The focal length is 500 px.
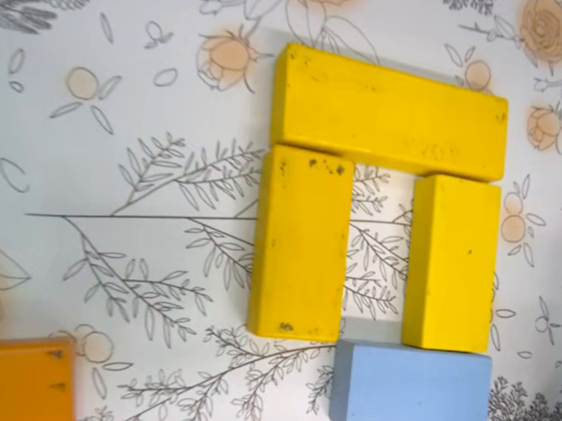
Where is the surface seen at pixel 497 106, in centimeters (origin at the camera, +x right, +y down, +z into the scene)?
(8.3, -3.6, 19.8)

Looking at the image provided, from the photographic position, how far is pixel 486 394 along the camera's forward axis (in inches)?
7.21

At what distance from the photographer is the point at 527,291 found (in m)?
0.21

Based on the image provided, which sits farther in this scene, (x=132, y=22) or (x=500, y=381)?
(x=500, y=381)

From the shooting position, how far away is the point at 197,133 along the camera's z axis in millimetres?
174

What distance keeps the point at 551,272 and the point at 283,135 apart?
0.449 feet

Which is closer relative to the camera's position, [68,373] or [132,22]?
[68,373]

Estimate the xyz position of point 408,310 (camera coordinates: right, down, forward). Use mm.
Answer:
(49, 37, 189)

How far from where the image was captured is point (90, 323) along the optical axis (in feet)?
0.51

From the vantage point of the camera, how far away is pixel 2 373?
0.444ft

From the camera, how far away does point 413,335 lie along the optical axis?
18.3cm

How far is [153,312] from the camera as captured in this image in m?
0.16

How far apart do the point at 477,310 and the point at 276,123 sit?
9.9 centimetres

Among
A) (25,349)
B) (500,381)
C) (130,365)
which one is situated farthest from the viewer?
(500,381)

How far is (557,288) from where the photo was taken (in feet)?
0.72

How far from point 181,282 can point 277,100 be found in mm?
66

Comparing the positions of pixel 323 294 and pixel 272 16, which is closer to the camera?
pixel 323 294

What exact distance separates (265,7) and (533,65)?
0.394ft

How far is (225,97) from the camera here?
17.9cm

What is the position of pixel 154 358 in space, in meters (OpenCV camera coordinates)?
(-0.042, 0.046, 0.161)

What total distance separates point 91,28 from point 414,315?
14.3 cm

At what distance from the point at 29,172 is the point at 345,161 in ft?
0.33

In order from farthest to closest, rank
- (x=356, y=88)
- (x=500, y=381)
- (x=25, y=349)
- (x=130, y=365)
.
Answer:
(x=500, y=381)
(x=356, y=88)
(x=130, y=365)
(x=25, y=349)
